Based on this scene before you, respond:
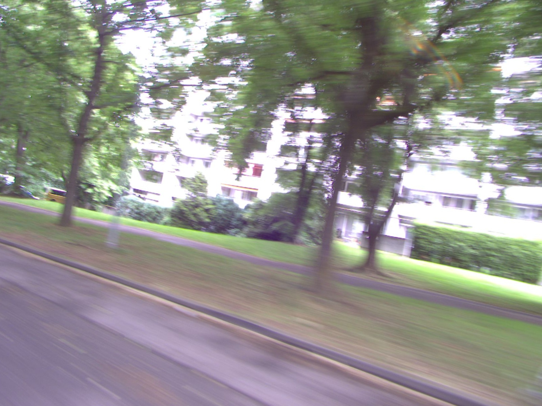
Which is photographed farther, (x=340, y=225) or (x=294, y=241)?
(x=294, y=241)

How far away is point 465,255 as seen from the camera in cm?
2100

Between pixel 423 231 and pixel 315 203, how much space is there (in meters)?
7.48

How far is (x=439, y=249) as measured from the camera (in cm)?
2196

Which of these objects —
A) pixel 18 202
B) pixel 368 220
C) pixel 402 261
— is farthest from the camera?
pixel 18 202

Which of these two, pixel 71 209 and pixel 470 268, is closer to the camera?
pixel 71 209

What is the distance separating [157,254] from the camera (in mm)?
9014

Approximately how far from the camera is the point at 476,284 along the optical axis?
13823mm

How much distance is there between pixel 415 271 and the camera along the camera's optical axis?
15.0m

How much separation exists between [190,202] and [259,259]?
1572 centimetres

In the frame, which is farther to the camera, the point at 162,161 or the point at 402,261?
the point at 162,161

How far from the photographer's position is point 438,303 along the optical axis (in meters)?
8.55

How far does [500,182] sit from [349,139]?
11.8m

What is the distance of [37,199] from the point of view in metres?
27.7

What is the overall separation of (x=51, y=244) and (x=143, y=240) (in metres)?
4.08

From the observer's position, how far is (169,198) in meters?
41.6

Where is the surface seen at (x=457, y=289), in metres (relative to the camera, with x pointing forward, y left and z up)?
(11.44, -6.37, -2.84)

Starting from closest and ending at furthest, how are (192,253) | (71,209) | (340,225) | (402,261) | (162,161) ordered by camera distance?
1. (340,225)
2. (192,253)
3. (71,209)
4. (402,261)
5. (162,161)

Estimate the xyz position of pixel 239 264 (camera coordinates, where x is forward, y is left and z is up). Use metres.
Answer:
(9.82, 0.93, -1.74)

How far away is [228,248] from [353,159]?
31.6ft

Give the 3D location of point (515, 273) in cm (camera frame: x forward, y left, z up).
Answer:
(1963, -1429, -398)

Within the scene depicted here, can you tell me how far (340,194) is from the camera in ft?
20.9

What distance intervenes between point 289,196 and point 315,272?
1727 cm
